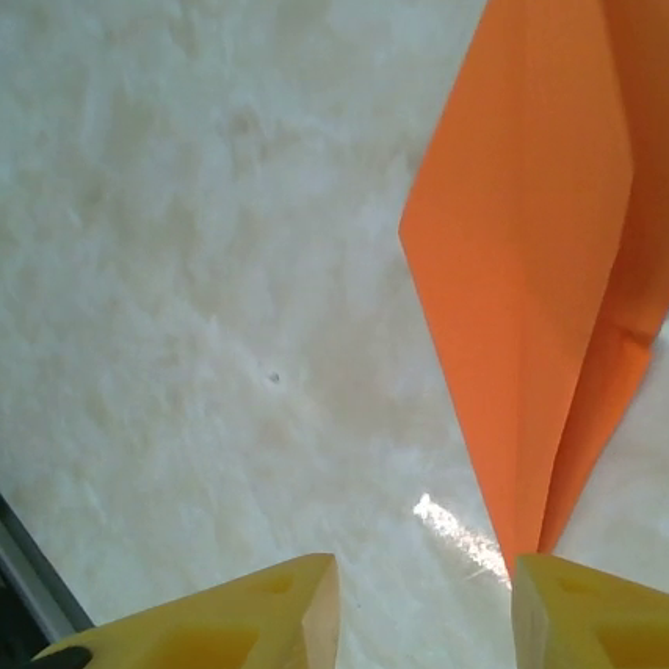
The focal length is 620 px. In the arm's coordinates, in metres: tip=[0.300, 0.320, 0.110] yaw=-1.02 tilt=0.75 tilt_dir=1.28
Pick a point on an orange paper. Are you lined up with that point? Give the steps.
Orange paper: pixel (613, 91)
Where the gripper would land if it went straight down: (604, 495)
Gap right in the picture ≈ 0.008 m
Gap up in the picture ≈ 0.115 m
Picture right, in the arm's axes = (cos(yaw), sin(yaw)) = (cos(-1.02), sin(-1.02)) = (0.523, -0.852)
Picture up, in the arm's axes = (-sin(yaw), cos(yaw)) = (0.852, 0.523)
Move = gap right × picture right + gap up × picture up = 0.008 × (0.523, -0.852) + 0.115 × (0.852, 0.523) = (0.102, 0.053) m
Target = tip + move = (0.300, 0.320) + (0.102, 0.053) = (0.402, 0.373) m
Length of the move = √(0.102² + 0.053²) = 0.115 m
Lined up (within 0.02 m)? 0.115 ≥ 0.02, so no
